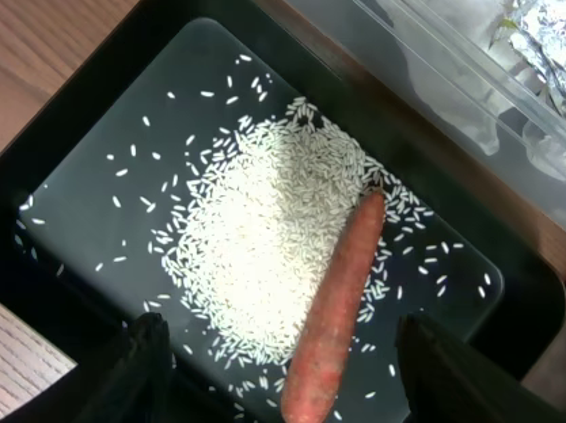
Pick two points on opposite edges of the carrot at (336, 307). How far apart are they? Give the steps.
Actual size ≈ 2.3 cm
Endpoints: (313, 301), (355, 313)
Size in the image = √((355 - 313)² + (313 - 301)²) = 44 px
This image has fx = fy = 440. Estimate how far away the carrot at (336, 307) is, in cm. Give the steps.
Distance from the camera = focal length · actual size / size in the image = 440 · 2.3 / 44 = 23.0 cm
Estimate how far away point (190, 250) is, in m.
0.25
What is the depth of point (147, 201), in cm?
24.6
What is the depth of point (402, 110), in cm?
26.2
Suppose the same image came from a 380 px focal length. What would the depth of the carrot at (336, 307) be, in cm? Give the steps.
Distance from the camera = focal length · actual size / size in the image = 380 · 2.3 / 44 = 19.9 cm
